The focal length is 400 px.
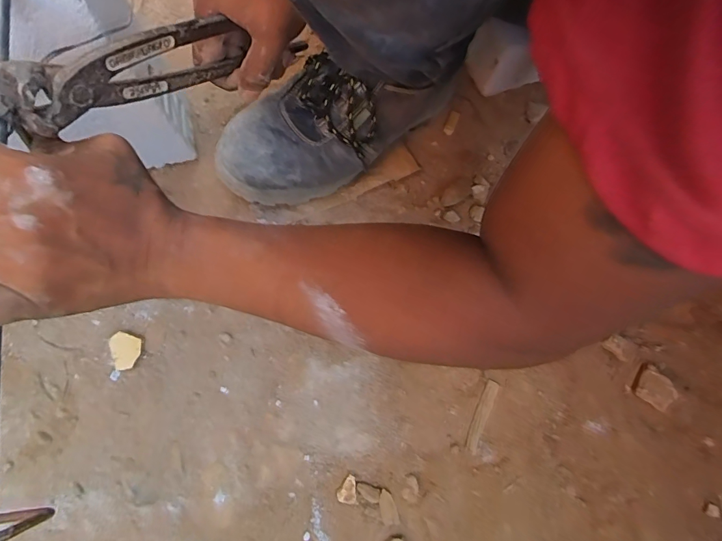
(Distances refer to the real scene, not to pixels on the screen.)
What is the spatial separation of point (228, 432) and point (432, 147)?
0.348 meters

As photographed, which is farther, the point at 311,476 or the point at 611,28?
the point at 311,476

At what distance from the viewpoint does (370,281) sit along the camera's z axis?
0.629ft

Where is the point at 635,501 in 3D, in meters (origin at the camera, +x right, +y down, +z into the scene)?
(0.239, 0.201, 0.346)

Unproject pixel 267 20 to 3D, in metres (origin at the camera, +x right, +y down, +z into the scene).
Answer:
(-0.065, -0.174, 0.276)

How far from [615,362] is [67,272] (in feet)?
1.494

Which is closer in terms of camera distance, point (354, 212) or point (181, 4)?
point (354, 212)

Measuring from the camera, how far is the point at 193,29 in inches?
10.36

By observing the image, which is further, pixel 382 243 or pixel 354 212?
pixel 354 212

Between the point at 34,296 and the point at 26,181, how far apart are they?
5.3 centimetres

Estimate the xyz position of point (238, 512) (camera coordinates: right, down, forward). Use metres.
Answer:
(-0.104, 0.204, 0.336)

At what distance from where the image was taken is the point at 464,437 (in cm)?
35.4

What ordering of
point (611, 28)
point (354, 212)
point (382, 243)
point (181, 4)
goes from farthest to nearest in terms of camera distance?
1. point (181, 4)
2. point (354, 212)
3. point (382, 243)
4. point (611, 28)

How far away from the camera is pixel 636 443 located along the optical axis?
1.169 ft

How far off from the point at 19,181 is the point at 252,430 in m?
0.255

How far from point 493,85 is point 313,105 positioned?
0.681ft

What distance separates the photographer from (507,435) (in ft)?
1.163

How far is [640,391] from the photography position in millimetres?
371

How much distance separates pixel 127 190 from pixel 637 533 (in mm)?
467

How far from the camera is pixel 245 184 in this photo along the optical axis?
36.8 centimetres

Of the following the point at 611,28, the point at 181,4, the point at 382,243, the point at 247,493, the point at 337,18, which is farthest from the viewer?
the point at 181,4

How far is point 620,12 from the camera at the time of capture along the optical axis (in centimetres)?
10.2

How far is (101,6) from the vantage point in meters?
0.266
